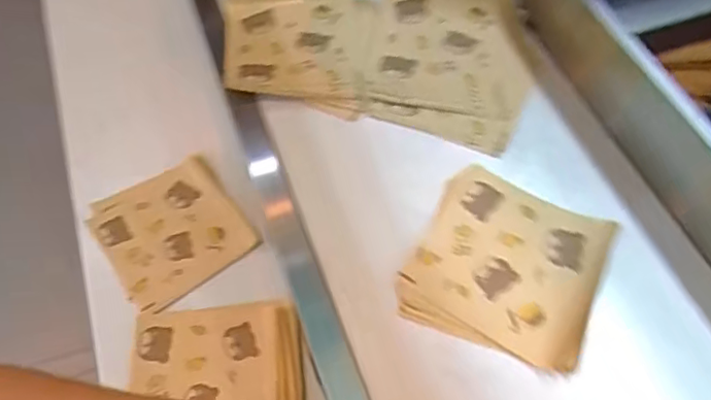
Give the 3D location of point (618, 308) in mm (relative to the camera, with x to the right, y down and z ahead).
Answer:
(205, 85, 485)

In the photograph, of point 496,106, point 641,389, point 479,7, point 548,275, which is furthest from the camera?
point 479,7

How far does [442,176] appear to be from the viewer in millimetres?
567

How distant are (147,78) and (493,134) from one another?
0.720 m

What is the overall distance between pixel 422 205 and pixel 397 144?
3.05 inches

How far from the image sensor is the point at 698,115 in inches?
19.25

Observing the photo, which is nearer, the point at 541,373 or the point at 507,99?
the point at 541,373

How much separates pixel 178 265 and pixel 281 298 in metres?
0.121

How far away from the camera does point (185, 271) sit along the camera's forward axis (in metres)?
0.662

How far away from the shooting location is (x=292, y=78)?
2.066ft

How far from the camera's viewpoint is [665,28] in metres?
0.646

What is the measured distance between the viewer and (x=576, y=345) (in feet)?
1.567

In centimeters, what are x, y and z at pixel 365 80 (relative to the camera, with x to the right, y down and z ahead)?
(1.0, -12.0, 62.9)

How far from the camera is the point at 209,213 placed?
697 millimetres

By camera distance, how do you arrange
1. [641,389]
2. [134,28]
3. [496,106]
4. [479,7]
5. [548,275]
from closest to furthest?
[641,389], [548,275], [496,106], [479,7], [134,28]

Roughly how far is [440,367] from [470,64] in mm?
328

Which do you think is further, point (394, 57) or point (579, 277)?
point (394, 57)

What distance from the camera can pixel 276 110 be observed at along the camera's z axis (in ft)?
2.015

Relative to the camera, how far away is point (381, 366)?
482mm

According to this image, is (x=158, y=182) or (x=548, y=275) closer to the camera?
(x=548, y=275)

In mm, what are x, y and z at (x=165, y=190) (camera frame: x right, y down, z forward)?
(-213, -11, 697)

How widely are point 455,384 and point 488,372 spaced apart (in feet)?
0.089

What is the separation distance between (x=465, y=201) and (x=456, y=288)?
8.5 centimetres
